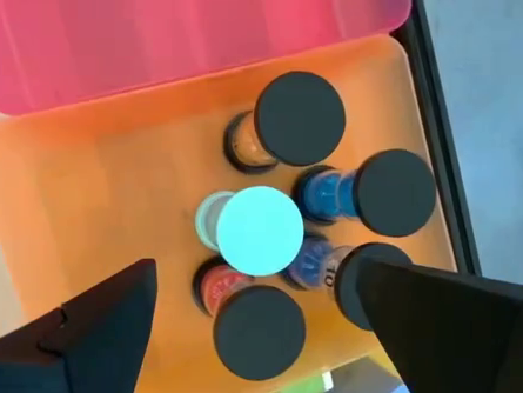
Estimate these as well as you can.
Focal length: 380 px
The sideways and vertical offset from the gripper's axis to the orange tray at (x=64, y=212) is 12.3 cm to the left and 3.7 cm down.
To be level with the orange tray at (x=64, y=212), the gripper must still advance 15.0 cm.
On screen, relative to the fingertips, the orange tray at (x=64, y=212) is higher.
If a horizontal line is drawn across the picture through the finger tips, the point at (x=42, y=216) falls above it.
